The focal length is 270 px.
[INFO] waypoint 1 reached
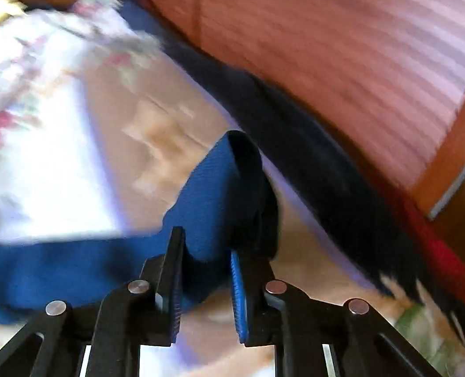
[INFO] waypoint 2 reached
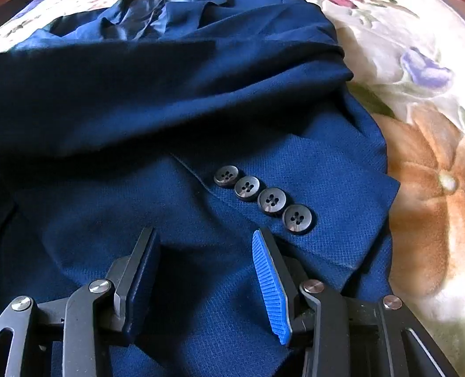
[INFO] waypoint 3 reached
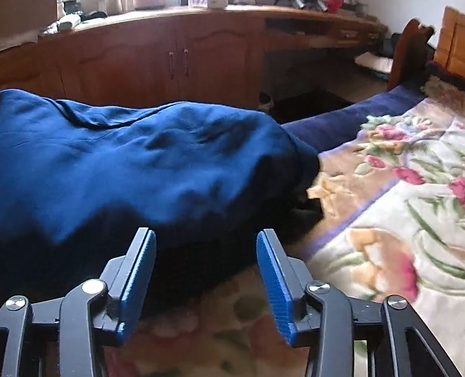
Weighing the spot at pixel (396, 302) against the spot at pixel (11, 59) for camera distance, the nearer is the spot at pixel (396, 302).
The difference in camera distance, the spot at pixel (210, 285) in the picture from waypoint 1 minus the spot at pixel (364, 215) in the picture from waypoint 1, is -5.9 inches.
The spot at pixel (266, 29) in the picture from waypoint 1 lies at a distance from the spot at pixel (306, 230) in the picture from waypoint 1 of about 14.4 inches.
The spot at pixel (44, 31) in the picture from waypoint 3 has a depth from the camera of 20.7 inches.
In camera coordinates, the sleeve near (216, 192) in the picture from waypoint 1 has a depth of 4.4 inches.
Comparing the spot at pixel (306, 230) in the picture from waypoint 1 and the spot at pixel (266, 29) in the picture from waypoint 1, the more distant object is the spot at pixel (266, 29) in the picture from waypoint 1.
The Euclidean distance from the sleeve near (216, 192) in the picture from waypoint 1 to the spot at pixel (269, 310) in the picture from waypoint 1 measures 2.1 inches.
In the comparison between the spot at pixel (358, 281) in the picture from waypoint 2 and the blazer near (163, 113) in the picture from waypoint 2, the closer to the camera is the spot at pixel (358, 281) in the picture from waypoint 2.
